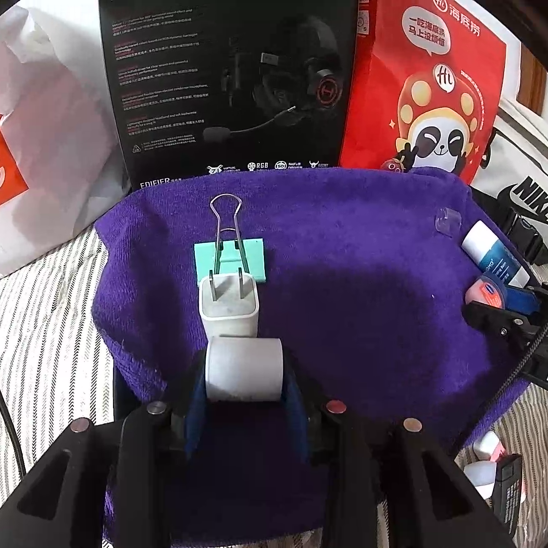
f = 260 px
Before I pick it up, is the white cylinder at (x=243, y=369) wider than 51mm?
No.
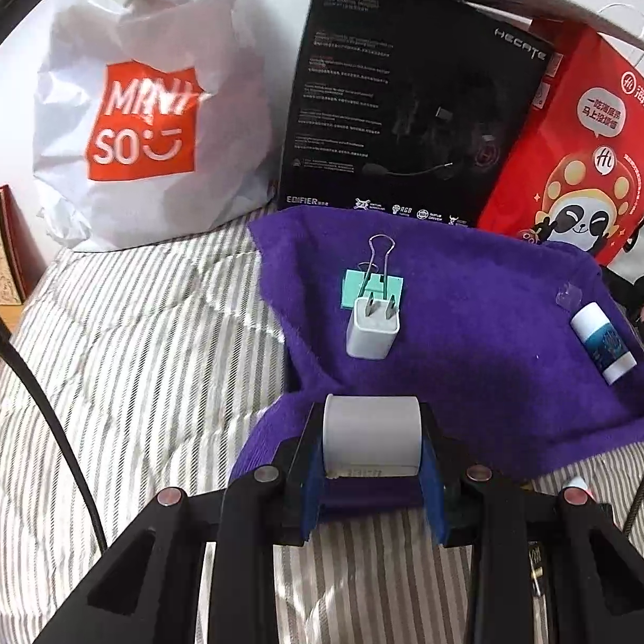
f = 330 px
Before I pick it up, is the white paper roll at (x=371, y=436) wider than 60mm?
No.
